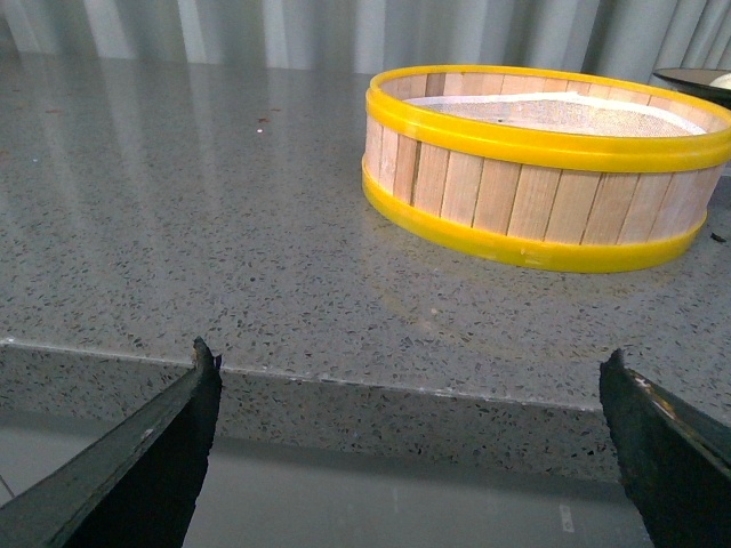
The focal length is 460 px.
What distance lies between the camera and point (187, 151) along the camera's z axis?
370mm

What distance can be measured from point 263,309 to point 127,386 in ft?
0.194

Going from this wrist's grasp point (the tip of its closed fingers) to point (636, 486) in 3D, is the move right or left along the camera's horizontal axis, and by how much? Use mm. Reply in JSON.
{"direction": "right", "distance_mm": 44}

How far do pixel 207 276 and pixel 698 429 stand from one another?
191 mm

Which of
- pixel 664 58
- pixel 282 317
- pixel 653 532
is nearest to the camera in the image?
pixel 653 532

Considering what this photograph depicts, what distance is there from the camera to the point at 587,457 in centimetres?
16.6

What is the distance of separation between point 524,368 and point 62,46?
37.61 inches

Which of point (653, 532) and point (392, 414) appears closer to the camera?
point (653, 532)

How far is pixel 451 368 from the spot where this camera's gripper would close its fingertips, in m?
0.071

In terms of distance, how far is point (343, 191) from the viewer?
30.9 cm

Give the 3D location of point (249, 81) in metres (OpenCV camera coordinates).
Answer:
(-0.170, -0.293, 0.667)

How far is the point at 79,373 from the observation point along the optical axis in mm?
173

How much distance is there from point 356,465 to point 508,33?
28.61 inches

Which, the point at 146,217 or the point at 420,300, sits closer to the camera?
the point at 420,300

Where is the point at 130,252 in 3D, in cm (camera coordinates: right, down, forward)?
(-11.8, -1.4, 22.8)

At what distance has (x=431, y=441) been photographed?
0.556 ft

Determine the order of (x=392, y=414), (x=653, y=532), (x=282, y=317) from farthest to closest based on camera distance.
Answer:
(x=282, y=317), (x=392, y=414), (x=653, y=532)

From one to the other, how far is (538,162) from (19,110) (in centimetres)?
51.7

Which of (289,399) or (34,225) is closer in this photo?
(289,399)

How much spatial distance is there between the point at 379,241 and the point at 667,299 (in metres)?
0.143

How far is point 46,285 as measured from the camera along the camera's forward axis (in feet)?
0.662

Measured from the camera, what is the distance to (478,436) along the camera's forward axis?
16.6 cm

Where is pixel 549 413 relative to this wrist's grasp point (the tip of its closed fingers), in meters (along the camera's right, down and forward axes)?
(0.055, 0.025, 0.056)

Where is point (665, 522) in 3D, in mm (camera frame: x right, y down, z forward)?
(54, 43, 81)

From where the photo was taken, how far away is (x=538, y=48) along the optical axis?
69.6 centimetres

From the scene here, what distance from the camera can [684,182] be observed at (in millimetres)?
213

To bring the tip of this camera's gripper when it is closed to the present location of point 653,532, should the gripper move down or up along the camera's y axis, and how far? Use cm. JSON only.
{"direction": "down", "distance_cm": 2.6}
